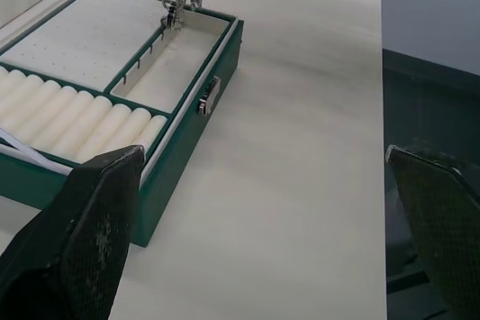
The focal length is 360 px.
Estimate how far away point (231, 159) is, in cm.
30.2
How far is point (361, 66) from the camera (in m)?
0.416
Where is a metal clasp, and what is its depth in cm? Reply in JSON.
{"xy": [209, 99], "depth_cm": 27.7}
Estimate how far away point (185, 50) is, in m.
0.333
